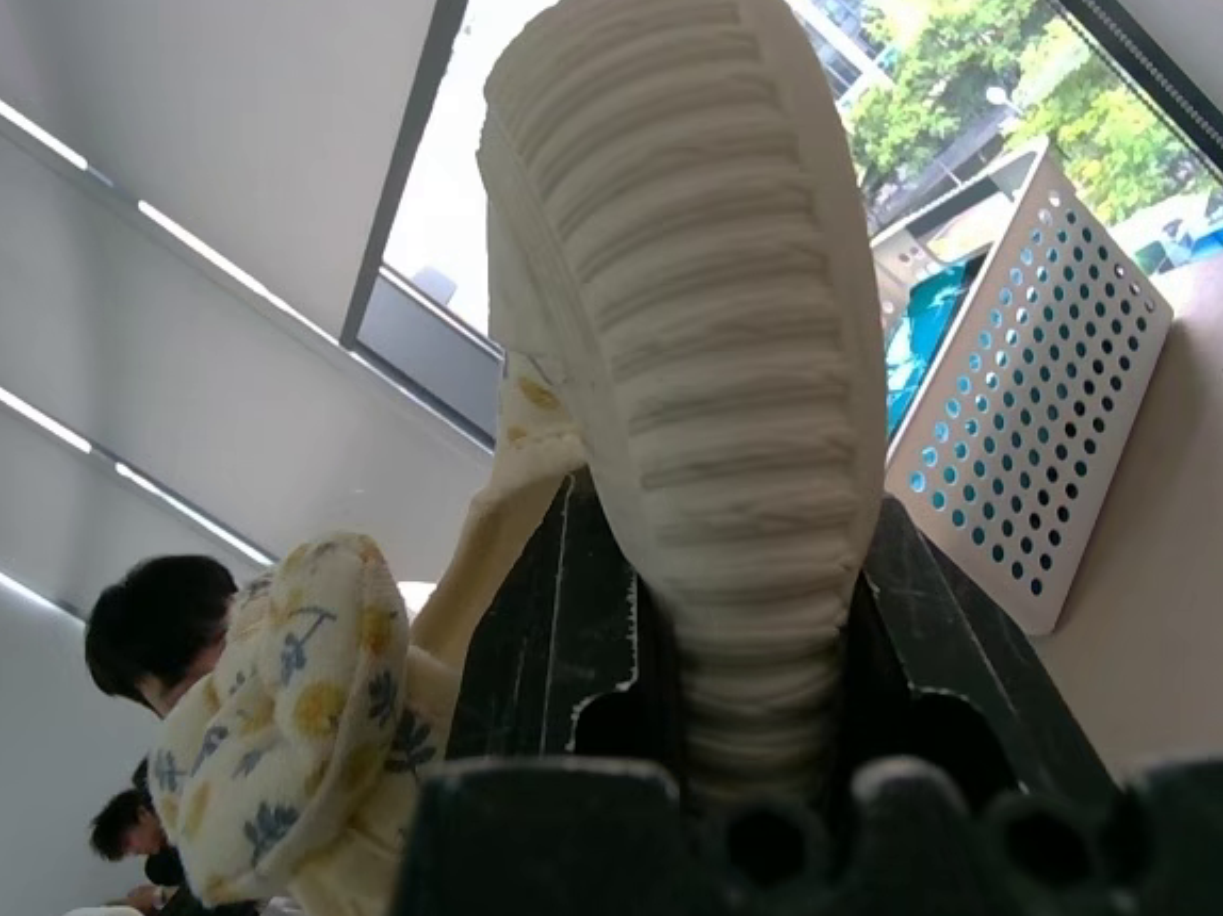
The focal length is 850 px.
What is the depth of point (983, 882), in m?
0.05
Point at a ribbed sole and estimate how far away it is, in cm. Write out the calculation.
Pixel: (665, 160)
Endpoints: (571, 412), (879, 355)
Apparent size = √((879 - 571)² + (412 - 355)²) = 313 px
Real size ≈ 2.5 cm
Depth = focal length · real size / apparent size = 850 · 2.5 / 313 = 6.8 cm
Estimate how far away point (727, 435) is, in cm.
6.2
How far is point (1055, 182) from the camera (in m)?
0.47
